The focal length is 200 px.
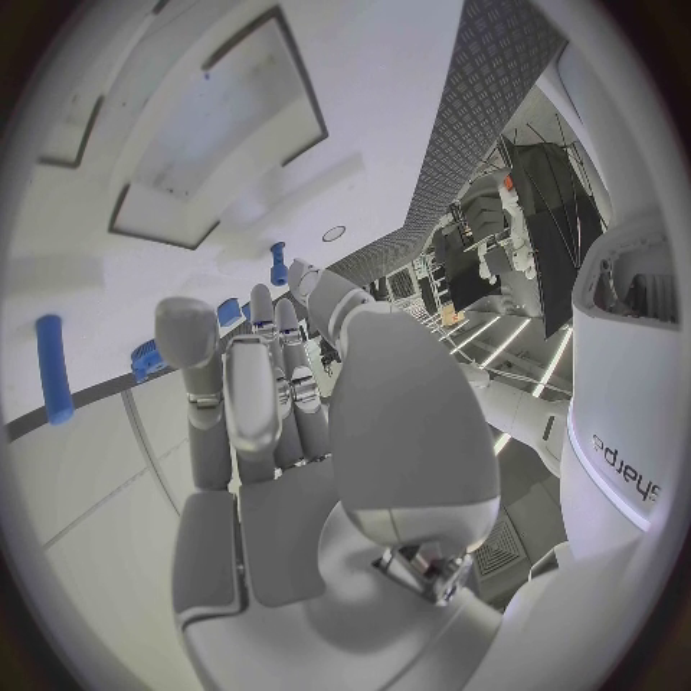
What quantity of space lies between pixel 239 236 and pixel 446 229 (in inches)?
97.05

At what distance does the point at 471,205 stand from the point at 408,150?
168.3cm

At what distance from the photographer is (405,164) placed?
0.106 metres

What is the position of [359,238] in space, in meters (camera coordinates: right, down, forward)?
(0.022, -0.095, 0.201)

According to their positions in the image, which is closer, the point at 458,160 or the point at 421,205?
the point at 458,160

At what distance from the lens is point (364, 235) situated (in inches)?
7.85

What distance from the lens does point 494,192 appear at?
1021 mm

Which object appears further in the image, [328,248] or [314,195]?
[328,248]

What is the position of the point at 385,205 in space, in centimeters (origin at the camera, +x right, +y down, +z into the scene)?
(4.0, -10.0, 15.2)

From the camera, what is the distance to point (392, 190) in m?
0.134

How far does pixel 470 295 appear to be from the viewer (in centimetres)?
311.2

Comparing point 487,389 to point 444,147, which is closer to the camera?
point 444,147

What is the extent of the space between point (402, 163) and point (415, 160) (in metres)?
0.013

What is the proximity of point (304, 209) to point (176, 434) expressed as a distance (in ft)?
4.252

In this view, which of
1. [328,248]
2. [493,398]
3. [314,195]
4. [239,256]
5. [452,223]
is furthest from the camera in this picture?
[452,223]

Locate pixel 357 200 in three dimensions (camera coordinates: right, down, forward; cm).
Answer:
(1.3, -8.3, 12.5)

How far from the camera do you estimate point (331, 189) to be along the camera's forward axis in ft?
0.331

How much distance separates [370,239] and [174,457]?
1.326 metres

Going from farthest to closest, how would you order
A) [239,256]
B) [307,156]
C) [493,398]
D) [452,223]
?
[452,223], [493,398], [239,256], [307,156]

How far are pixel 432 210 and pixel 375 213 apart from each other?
4.84 inches

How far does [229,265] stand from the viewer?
0.123 meters

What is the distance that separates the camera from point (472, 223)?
126.3 centimetres

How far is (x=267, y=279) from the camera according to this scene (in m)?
0.182
